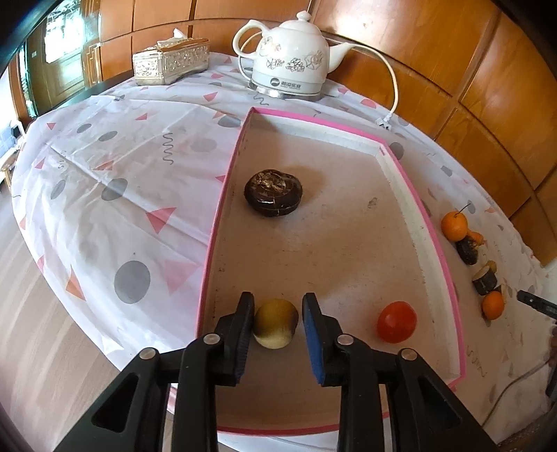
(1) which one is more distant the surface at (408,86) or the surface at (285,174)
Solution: The surface at (408,86)
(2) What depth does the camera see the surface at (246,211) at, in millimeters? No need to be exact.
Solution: 168 mm
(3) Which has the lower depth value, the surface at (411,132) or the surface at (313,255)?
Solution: The surface at (313,255)
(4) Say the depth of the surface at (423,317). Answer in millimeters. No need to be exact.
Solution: 145 mm
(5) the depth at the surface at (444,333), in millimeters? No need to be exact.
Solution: 126 mm
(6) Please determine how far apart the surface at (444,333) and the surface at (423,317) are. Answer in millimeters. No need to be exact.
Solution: 26 mm
